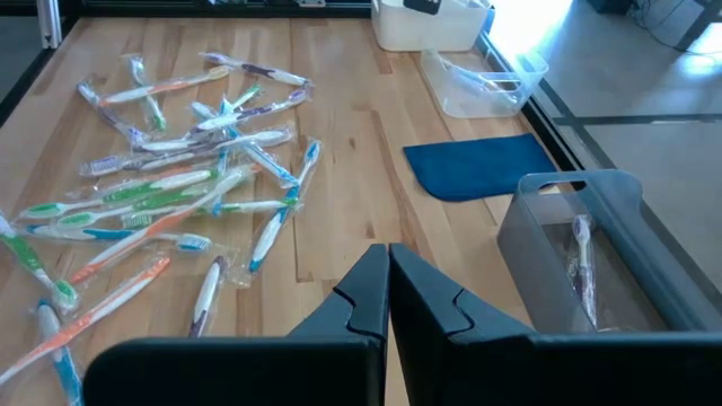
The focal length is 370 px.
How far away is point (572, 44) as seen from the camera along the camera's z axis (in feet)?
8.40

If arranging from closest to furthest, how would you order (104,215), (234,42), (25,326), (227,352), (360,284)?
(227,352)
(360,284)
(25,326)
(104,215)
(234,42)

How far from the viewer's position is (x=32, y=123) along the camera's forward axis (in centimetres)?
46.9

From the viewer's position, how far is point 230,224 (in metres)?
0.39

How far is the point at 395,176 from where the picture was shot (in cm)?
46.2

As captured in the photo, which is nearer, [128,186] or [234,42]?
[128,186]

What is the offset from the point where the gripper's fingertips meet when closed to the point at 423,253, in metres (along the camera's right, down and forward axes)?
(0.059, 0.039, 0.284)

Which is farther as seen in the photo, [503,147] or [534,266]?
[503,147]

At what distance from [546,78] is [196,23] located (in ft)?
7.18

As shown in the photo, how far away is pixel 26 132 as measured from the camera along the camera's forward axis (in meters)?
0.46

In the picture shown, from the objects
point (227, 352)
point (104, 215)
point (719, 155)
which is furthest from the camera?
point (719, 155)

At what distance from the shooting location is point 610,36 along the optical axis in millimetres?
2674

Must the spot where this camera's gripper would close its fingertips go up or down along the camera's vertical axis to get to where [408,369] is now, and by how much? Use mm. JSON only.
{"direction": "down", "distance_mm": 21}

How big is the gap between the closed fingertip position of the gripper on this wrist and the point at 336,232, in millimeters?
295

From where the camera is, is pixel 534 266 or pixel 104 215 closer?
pixel 534 266

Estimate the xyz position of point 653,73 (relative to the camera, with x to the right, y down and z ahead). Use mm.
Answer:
(1934, -822, 2379)

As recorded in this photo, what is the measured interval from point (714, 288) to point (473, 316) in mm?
1900

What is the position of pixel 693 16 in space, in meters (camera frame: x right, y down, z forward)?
(2.289, -1.250, 2.492)

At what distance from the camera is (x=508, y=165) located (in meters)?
0.49

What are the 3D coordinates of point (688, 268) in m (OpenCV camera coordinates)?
(1.296, 0.274, 1.425)

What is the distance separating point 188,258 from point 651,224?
1.86 metres

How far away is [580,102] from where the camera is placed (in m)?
2.11

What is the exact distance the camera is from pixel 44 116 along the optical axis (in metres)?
0.48

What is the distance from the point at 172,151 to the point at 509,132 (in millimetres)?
454

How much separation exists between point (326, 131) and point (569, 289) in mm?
343

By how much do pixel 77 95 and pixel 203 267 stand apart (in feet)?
1.18

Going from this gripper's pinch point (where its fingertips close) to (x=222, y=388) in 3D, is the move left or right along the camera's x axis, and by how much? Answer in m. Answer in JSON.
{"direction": "left", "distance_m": 0.024}
